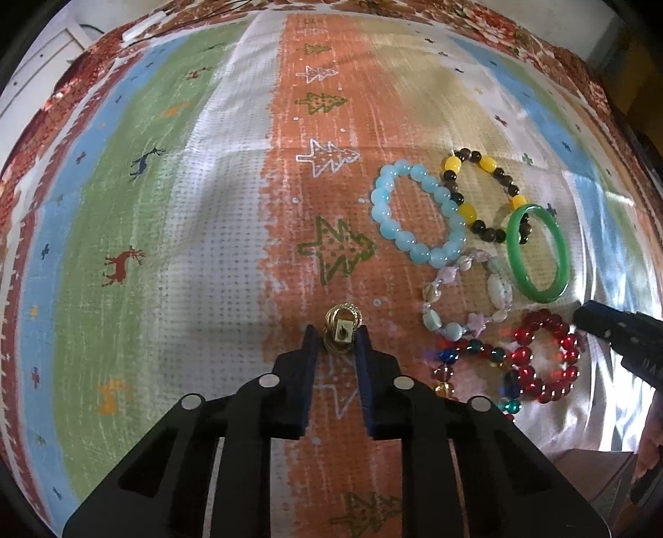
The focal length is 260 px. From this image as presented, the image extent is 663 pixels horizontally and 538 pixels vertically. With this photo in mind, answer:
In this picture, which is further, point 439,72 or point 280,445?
point 439,72

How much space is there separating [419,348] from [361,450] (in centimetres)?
5.9

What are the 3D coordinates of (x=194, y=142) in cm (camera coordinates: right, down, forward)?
(-10.7, -9.9, 15.2)

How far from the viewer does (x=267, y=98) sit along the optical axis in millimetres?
176

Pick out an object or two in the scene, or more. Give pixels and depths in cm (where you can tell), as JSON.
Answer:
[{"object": "green bangle", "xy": [539, 253]}, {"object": "small gold ring", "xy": [341, 333]}, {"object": "patterned cloth", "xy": [166, 207], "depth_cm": 13.2}]

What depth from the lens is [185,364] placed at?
10.5 cm

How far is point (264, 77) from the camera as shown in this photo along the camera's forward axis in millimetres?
188

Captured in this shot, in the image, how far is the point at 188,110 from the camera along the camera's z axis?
0.548 feet

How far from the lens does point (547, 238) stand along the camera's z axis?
15.0 cm

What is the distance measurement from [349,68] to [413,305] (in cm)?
24.3

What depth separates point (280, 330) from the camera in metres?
0.12

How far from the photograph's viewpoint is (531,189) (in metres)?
0.16

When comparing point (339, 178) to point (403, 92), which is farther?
point (403, 92)

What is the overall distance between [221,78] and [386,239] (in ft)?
0.80

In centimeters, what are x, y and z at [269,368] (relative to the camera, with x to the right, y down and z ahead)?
(-3.1, 4.4, 11.0)

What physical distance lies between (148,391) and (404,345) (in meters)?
0.14

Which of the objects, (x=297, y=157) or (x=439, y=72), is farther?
(x=439, y=72)

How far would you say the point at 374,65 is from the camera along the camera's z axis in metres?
0.21
